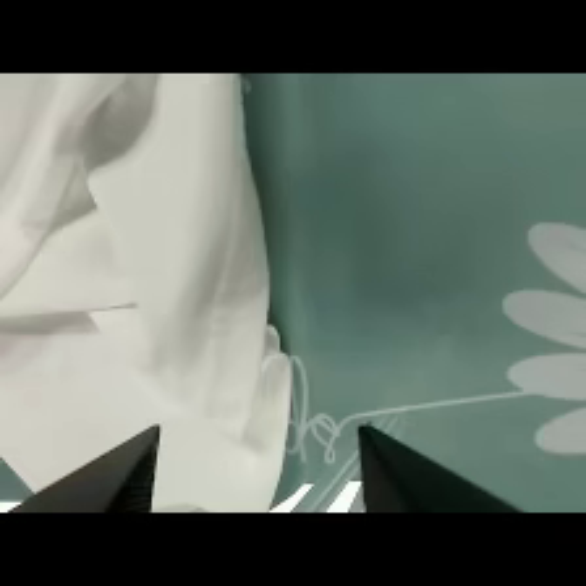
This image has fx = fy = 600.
Q1. Which sits in front relative to the camera, the spot at pixel <385, 119> or the spot at pixel <359, 302>?
A1. The spot at pixel <385, 119>

Q2. Does the spot at pixel <503, 493> or the spot at pixel <508, 163> sit farther from the camera?
A2. The spot at pixel <503, 493>

Q3. Tell me which of the spot at pixel <558, 244> and the spot at pixel <359, 349> is more distant from the lens.
A3. The spot at pixel <359, 349>

Q4. Say the depth of the spot at pixel <307, 419>. Use millimetres.
A4. 223 millimetres

Q5. Could you tell me how far apart the spot at pixel <508, 163> and the spot at pixel <359, 349> really are, in millimetres?
A5. 74 millimetres

Q6. Kindly provide the distance between the spot at pixel <503, 493> and the spot at pixel <385, 119>. Use millimetres.
A6. 118 millimetres

